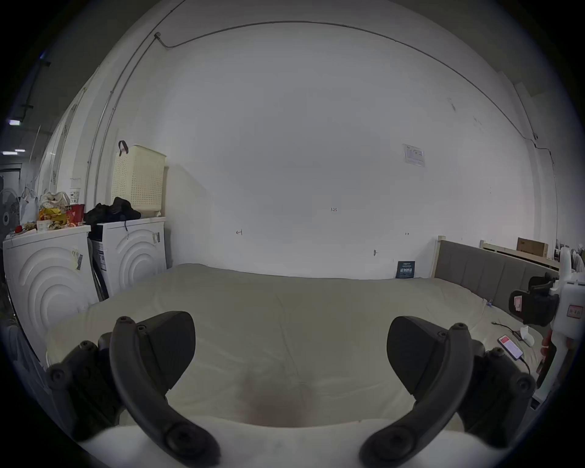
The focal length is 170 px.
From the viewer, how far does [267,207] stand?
1.149 meters

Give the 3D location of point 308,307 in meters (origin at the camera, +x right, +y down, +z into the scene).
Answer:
(0.067, 0.322, 0.716)

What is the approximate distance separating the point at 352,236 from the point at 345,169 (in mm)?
466

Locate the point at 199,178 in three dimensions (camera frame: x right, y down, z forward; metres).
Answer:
(-0.703, -0.424, 1.139)

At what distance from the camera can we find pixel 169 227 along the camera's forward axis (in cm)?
119.4

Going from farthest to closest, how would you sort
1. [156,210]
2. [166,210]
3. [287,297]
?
[166,210] → [156,210] → [287,297]

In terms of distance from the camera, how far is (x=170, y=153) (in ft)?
3.672

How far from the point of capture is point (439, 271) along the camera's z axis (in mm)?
1020

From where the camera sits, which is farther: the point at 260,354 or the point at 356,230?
the point at 356,230

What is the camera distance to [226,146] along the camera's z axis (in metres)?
1.106

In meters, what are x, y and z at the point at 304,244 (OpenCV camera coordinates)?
(0.076, 0.066, 1.168)

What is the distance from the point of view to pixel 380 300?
0.783 m

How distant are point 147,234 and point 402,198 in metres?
1.817

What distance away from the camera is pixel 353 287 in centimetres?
96.2

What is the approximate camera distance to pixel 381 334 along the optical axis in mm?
507

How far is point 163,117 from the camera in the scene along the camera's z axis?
1.069 meters

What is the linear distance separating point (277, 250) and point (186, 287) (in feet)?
2.072

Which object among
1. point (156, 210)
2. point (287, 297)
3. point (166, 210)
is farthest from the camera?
point (166, 210)

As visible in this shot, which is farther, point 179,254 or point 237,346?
point 179,254

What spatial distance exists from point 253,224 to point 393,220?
1.008 m

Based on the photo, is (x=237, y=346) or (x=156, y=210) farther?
(x=156, y=210)

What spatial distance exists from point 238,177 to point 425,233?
1.500 m

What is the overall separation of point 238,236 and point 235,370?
0.935 m
